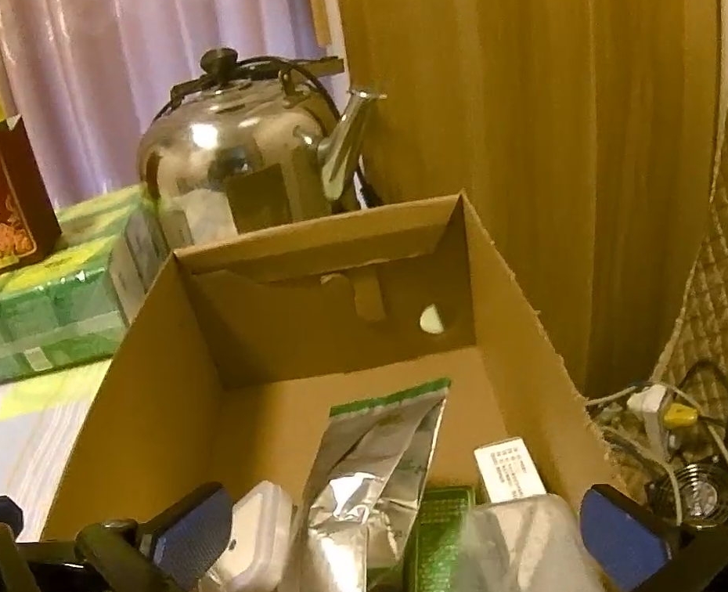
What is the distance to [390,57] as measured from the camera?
63.8 centimetres

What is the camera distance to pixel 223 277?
0.414 meters

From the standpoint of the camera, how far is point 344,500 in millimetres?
219

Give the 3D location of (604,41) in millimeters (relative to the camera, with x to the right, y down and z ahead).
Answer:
(293, -325, 642)

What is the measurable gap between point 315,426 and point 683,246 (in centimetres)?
67.2

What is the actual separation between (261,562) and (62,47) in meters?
1.515

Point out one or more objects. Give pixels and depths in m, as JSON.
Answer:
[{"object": "silver foil pouch", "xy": [365, 506], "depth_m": 0.216}, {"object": "green packet", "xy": [440, 572], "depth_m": 0.224}, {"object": "cardboard box", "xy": [150, 356], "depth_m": 0.338}, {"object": "white plastic case", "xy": [260, 545], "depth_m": 0.263}]

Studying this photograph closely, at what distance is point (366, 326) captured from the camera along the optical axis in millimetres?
440

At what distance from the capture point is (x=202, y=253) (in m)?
0.405

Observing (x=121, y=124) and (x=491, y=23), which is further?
(x=121, y=124)

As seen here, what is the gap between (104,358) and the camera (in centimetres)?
54.5

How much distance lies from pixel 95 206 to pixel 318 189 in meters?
0.310

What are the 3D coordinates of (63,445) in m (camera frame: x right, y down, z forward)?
(-0.260, 0.121, 0.444)

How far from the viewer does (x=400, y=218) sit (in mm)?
399

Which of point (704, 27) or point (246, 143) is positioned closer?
point (246, 143)

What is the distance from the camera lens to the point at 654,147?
0.719m

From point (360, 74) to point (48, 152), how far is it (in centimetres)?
116.7

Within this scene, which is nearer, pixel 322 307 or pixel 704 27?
pixel 322 307
